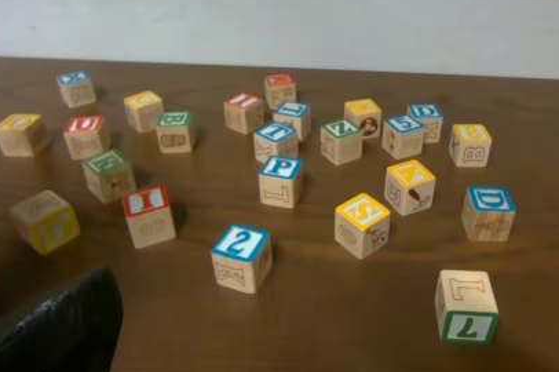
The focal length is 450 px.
The horizontal direction the yellow-faced cube at <46, 219> must move in the image to reach the green-lettered cube at <464, 294> is right.
The gripper is, relative to the green-edged block at <471, 327> in this image, on the left.
the on-screen vertical direction for getting the yellow-faced cube at <46, 219> to the green-lettered cube at <464, 294> is down
The vertical direction in the picture that takes the green-edged block at <471, 327> to the yellow-faced cube at <46, 219> is up.
